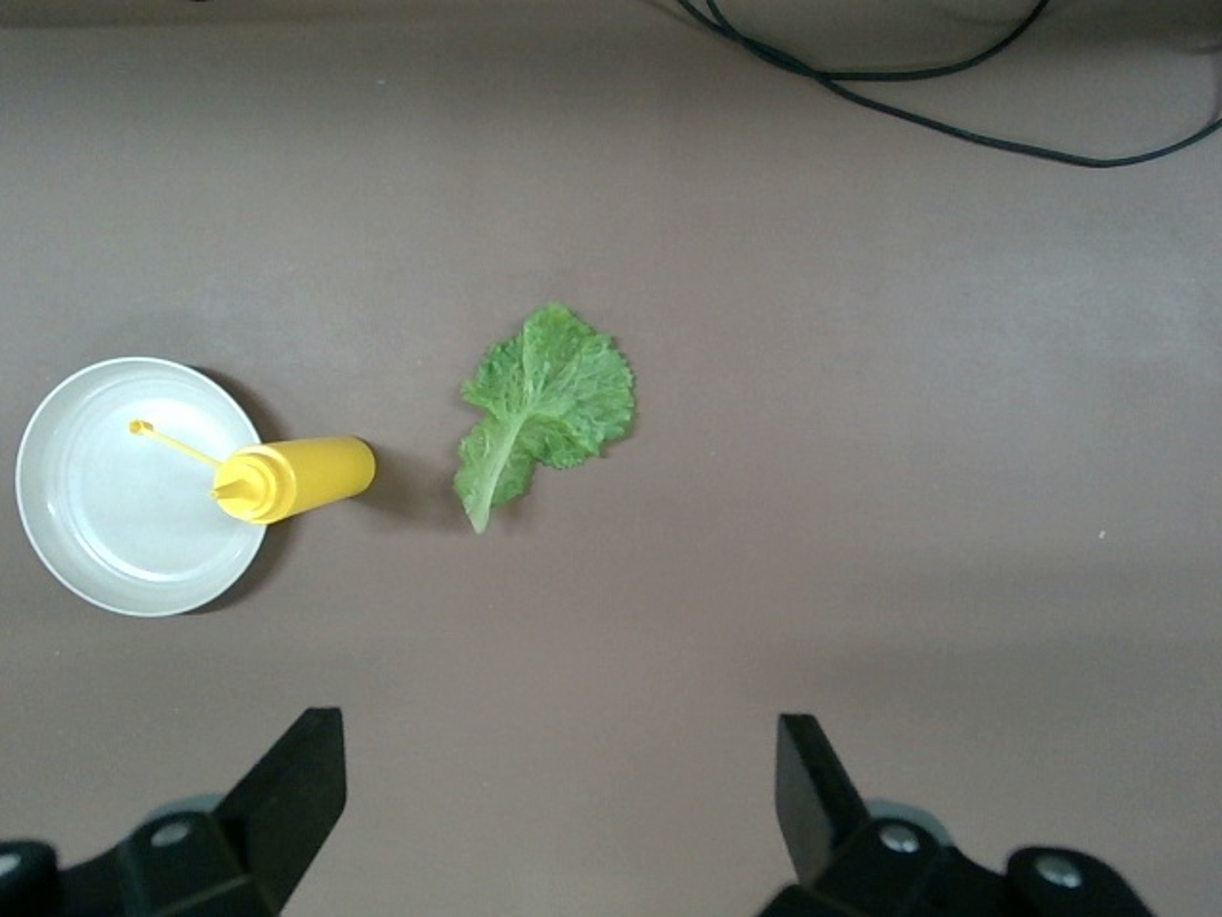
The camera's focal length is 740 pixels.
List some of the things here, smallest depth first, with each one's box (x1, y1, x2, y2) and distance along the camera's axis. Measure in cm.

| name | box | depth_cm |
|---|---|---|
| yellow mustard bottle | [210, 436, 376, 523] | 42.9 |
| green lettuce leaf | [454, 304, 636, 533] | 54.8 |
| white plate | [15, 357, 265, 617] | 57.8 |

